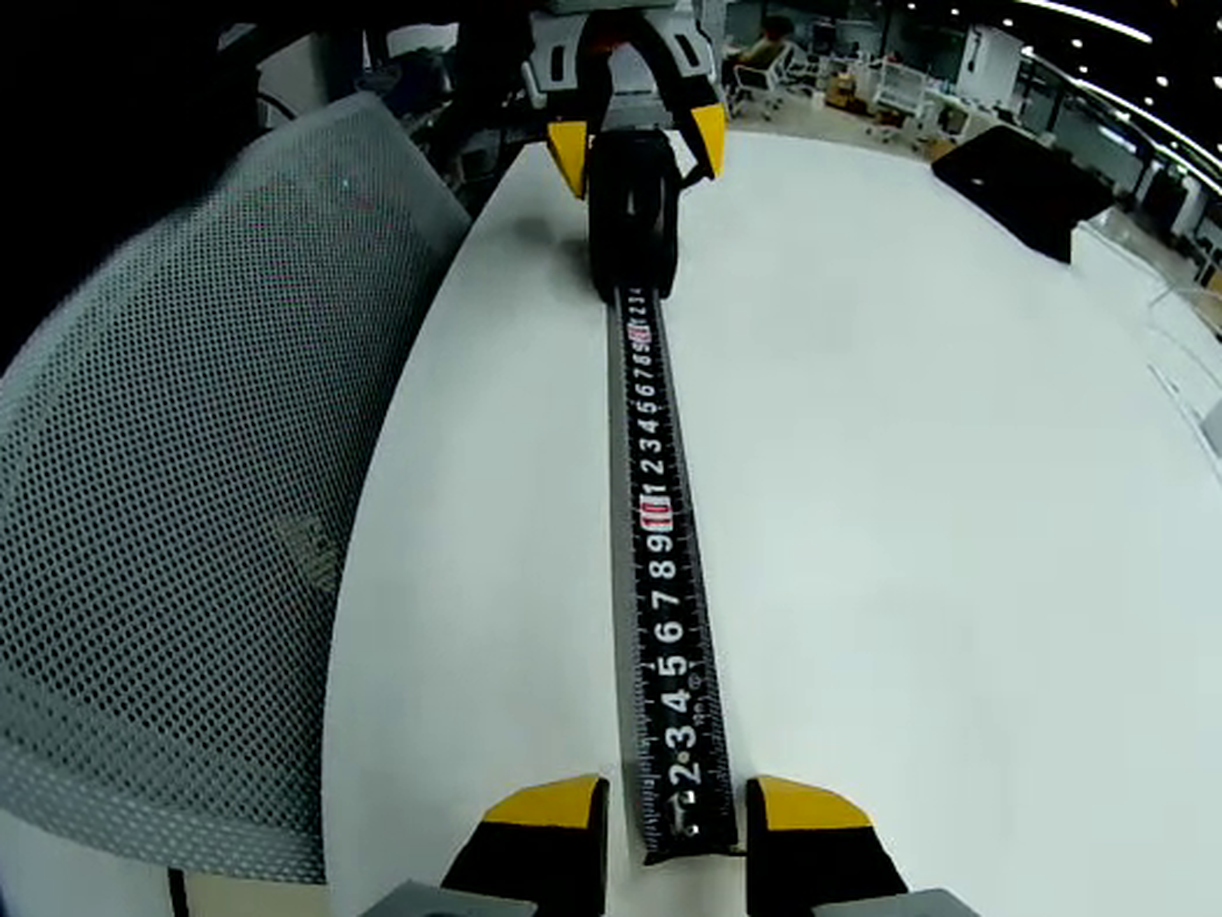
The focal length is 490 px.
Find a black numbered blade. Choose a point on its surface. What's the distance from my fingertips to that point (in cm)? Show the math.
Where the fingertips would meet: pixel (691, 757), depth ≈ 12.5 cm
Black numbered blade: pixel (685, 792), depth ≈ 11.4 cm
Forward = object depth - fingertip depth = 11.4 - 12.5 = -1.1 cm
Right of the fingertips ≈ -0.2 cm
Down from the fingertips ≈ 0.5 cm
Straight-line distance = √(forward² + right² + down²) = √((-1.1)² + (-0.2)² + 0.5²) = 1.2 cm
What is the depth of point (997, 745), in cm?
12.5
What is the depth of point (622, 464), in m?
0.170
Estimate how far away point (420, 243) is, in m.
0.271
